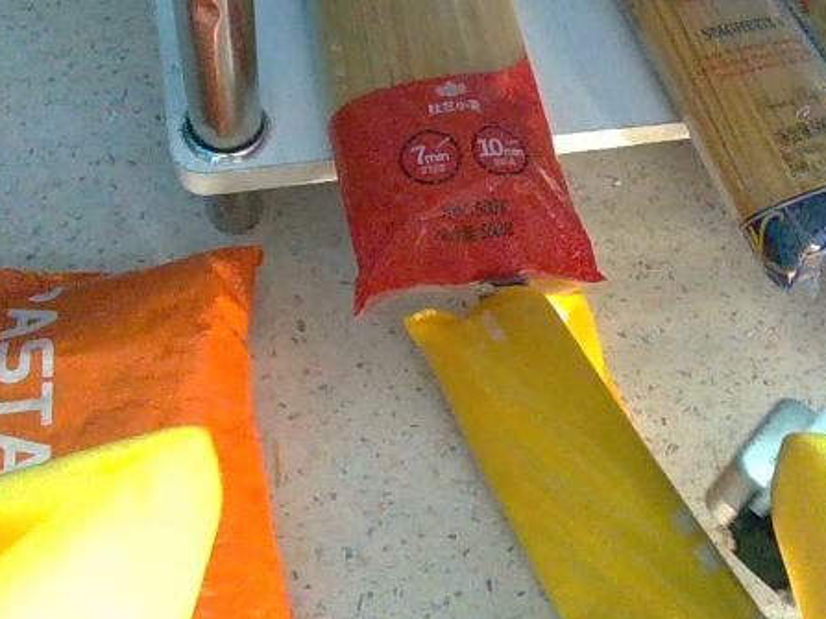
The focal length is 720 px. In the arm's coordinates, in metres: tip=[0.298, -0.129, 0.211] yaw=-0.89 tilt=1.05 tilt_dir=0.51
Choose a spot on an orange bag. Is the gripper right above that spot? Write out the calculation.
Orange bag: pixel (23, 368)
Where the gripper would land: (339, 580)
Error right in the picture ≈ -0.109 m
Error up in the picture ≈ 0.052 m
Picture right, in the arm's axes = (cos(yaw), sin(yaw)) = (cos(-0.89), sin(-0.89)) = (0.629, -0.777)
Picture up, in the arm's axes = (-sin(yaw), cos(yaw)) = (0.777, 0.629)
Move = error right × picture right + error up × picture up = -0.109 × (0.629, -0.777) + 0.052 × (0.777, 0.629) = (-0.028, 0.117) m
Target = tip + move = (0.298, -0.129) + (-0.028, 0.117) = (0.270, -0.012) m
Distance to move = √((-0.028)² + 0.117²) = 0.120 m
Lined up (within 0.02 m)? 0.120 ≥ 0.02, so no
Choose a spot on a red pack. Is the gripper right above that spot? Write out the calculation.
Red pack: pixel (453, 183)
Where the gripper would land: (339, 580)
Error right in the picture ≈ 0.015 m
Error up in the picture ≈ 0.113 m
Picture right, in the arm's axes = (cos(yaw), sin(yaw)) = (cos(-0.89), sin(-0.89)) = (0.629, -0.777)
Picture up, in the arm's axes = (-sin(yaw), cos(yaw)) = (0.777, 0.629)
Move = error right × picture right + error up × picture up = 0.015 × (0.629, -0.777) + 0.113 × (0.777, 0.629) = (0.097, 0.059) m
Target = tip + move = (0.298, -0.129) + (0.097, 0.059) = (0.395, -0.070) m
Distance to move = √(0.097² + 0.059²) = 0.114 m
Lined up (within 0.02 m)? 0.114 ≥ 0.02, so no
